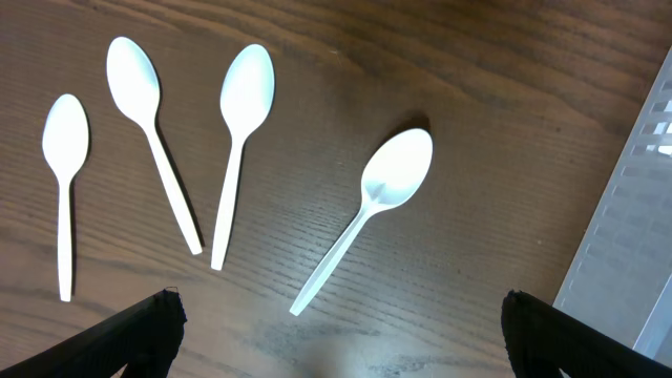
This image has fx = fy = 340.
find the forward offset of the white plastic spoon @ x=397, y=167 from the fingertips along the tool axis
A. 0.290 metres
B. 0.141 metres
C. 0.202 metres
B

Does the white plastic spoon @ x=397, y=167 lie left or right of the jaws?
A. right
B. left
A

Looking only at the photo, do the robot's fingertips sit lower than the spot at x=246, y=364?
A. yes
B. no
B

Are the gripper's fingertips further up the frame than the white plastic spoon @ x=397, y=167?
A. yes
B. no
B

